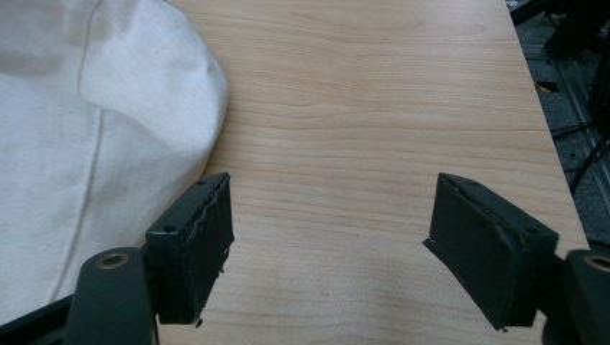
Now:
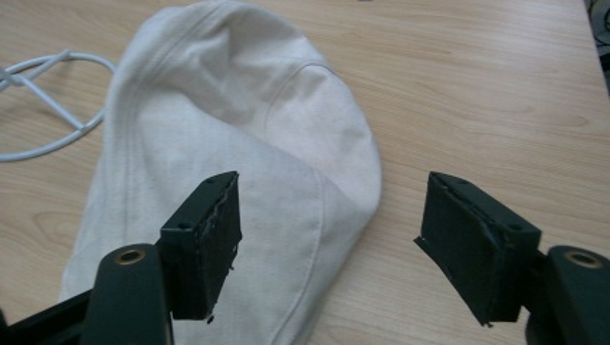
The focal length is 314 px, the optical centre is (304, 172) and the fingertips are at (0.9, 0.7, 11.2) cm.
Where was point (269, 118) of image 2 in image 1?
[86, 67]
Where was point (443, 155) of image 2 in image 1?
[318, 85]
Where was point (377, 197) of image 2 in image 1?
[210, 139]
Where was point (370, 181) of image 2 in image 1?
[204, 121]
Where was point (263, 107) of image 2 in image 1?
[76, 53]
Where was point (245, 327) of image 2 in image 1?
out of view
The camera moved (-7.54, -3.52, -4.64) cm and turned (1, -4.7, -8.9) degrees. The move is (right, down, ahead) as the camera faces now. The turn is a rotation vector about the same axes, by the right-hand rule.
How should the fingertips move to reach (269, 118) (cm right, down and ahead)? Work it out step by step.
Same point in image 1: (86, 67)
Lens distortion: small
Without the rotation = (86, 67) rotated by (-1, 4.7, 8.9) degrees = (140, 49)
Shift in x = 140 - 269 = -129 px
Pixels from centre = 140 - 304 = -164 px
Depth = (focal length * move right - pixels from centre * move ahead) / shift = (314 * (-7.54) - (-164) * (-4.64)) / (-129) = (-2367.56 - 760.96) / (-129) = -3128.52 / (-129) = 24.3 cm
Right of the camera = (x - centre x) * depth / focal length = (269 - 304) * 24.3 / 314 = -2.7 cm
Down from the camera = (y - centre y) * depth / focal length = (118 - 172) * 24.3 / 314 = -4.2 cm
Offset = (right, down, depth) - fingertips = (-2.7, -4.2, 24.3) - (0.9, 0.7, 11.2) = (-3.6, -4.9, 13.1) cm
Between the fingers? no
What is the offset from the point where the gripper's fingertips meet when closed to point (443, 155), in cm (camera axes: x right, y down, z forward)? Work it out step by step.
Same point in image 1: (318, 85)
Lens distortion: small
Without the rotation = (318, 85) rotated by (-1, 4.7, 8.9) degrees = (357, 95)
Shift in x = 357 - 443 = -86 px
Pixels from centre = 357 - 304 = 53 px
Depth = (focal length * move right - pixels from centre * move ahead) / shift = (314 * (-7.54) - 53 * (-4.64)) / (-86) = (-2367.56 - (-245.92)) / (-86) = -2121.64 / (-86) = 24.7 cm
Right of the camera = (x - centre x) * depth / focal length = (443 - 304) * 24.7 / 314 = 10.9 cm
Down from the camera = (y - centre y) * depth / focal length = (155 - 172) * 24.7 / 314 = -1.3 cm
Offset = (right, down, depth) - fingertips = (10.9, -1.3, 24.7) - (0.9, 0.7, 11.2) = (10.0, -2.0, 13.5) cm
Between the fingers? no
